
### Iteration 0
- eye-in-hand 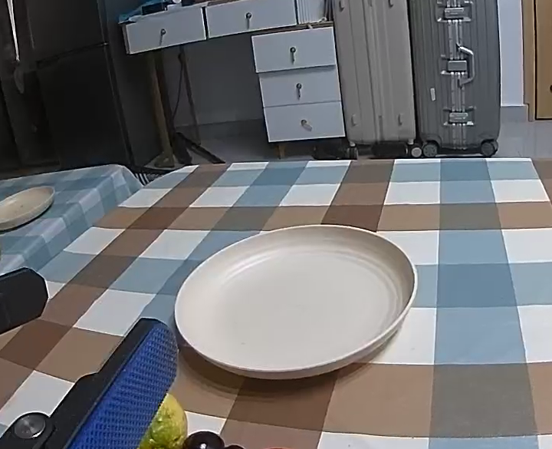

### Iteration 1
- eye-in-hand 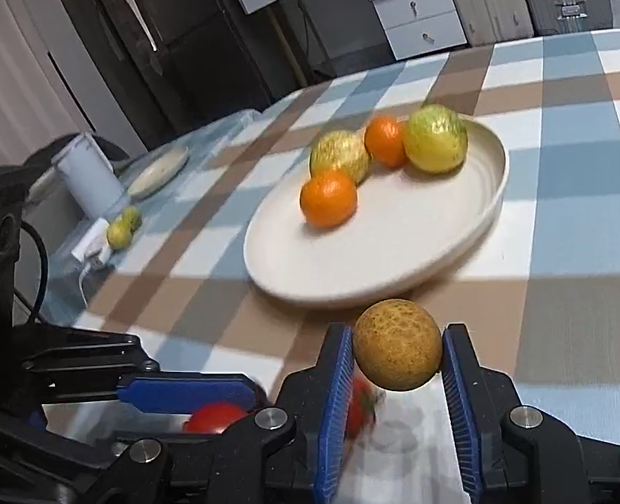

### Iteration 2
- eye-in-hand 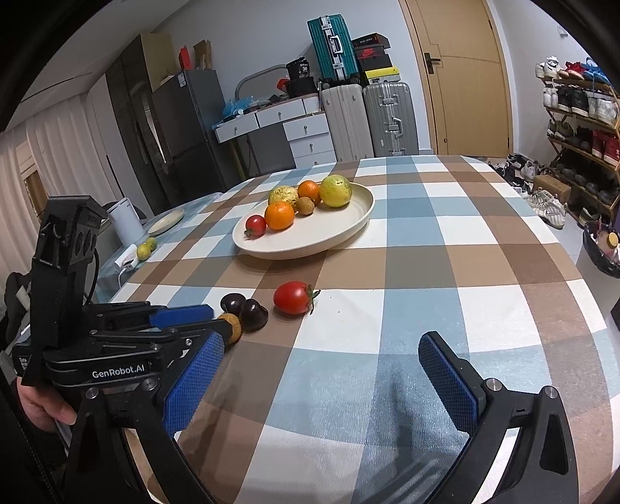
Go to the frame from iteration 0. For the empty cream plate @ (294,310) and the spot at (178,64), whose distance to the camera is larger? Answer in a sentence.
The farther one is the spot at (178,64).
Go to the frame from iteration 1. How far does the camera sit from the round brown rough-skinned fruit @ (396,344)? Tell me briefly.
About 11 cm.
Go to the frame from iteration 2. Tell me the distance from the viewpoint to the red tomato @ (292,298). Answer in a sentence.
The depth is 20 cm.
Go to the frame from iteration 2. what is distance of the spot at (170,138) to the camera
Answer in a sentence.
It's 208 cm away.
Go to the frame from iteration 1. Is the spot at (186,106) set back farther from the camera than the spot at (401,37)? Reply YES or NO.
YES.
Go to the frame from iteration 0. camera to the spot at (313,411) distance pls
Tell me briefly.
31 cm, roughly.
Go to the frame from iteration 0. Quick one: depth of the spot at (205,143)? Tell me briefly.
297 cm, roughly.
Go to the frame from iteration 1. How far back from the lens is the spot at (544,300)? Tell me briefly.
Roughly 20 cm.
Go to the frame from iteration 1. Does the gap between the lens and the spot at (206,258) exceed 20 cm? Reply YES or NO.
YES.
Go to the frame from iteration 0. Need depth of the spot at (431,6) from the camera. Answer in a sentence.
The spot at (431,6) sits about 186 cm away.
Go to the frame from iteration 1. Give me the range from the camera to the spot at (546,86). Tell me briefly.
About 35 cm.
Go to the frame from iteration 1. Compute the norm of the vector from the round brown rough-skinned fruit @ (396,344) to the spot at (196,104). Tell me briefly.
Approximately 312 cm.
